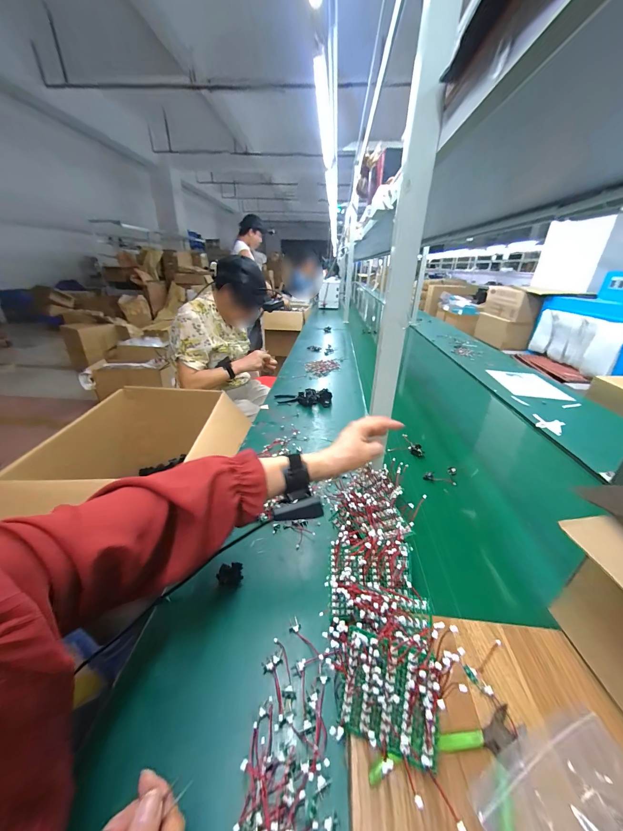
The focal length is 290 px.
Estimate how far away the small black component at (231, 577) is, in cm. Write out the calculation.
Edges: (231, 562), (231, 589)
Physical size ~ 4.0 cm
Size in pixels = 589 - 562 = 27 px
Depth = focal length * physical size / size in pixels = 290 * 4.0 / 27 = 43.0 cm
